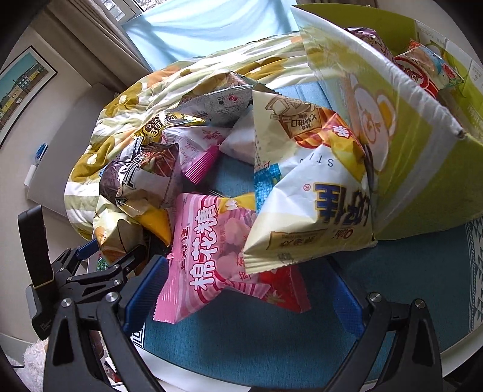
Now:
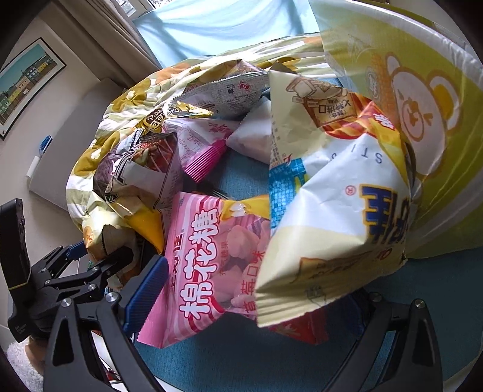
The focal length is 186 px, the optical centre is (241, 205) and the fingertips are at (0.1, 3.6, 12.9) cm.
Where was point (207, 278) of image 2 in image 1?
[211, 258]
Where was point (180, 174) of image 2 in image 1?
[181, 177]
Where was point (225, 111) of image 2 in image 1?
[217, 119]
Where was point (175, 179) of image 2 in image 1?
[177, 182]
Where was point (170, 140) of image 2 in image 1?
[173, 150]
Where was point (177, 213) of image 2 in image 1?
[181, 210]
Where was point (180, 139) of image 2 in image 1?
[179, 147]
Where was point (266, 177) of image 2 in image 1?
[252, 178]
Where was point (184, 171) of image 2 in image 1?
[184, 175]
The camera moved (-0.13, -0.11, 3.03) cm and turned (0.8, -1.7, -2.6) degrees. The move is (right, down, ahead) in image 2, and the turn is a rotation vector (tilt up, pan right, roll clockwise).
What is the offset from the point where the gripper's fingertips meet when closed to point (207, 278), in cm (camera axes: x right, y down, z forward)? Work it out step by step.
In image 1: (211, 258)
Lens distortion: too large to triangulate
Depth by eye ≈ 9.0 cm
Right of the camera ≈ -1.8 cm
Down from the camera ≈ 3.8 cm
From the fingertips = (right, down, depth) − fingertips = (-1.8, 3.8, 9.0) − (0.1, 3.6, 12.9) = (-1.9, 0.2, -3.9) cm
Between the fingers? maybe
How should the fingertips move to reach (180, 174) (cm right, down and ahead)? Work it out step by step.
In image 1: (181, 177)
Lens distortion: small
Without the rotation = (181, 177) rotated by (-0.8, 1.7, 2.6) degrees = (188, 177)
Shift in x = 188 − 180 = 8 px, too small to triangulate
Depth by eye ≈ 15.7 cm
Right of the camera ≈ -5.4 cm
Down from the camera ≈ -2.8 cm
From the fingertips = (right, down, depth) − fingertips = (-5.4, -2.8, 15.7) − (0.1, 3.6, 12.9) = (-5.5, -6.4, 2.8) cm
Between the fingers? no
